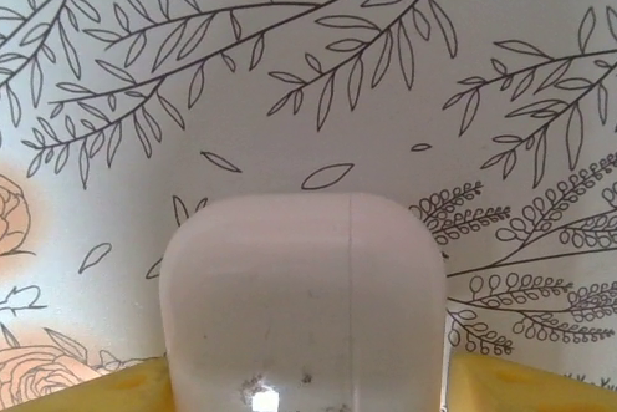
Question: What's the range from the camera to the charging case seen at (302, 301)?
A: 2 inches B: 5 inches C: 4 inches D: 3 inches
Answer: D

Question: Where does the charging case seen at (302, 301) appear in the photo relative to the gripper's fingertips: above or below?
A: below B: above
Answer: B

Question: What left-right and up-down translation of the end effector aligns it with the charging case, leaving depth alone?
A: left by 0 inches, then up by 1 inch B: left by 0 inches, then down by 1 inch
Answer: A

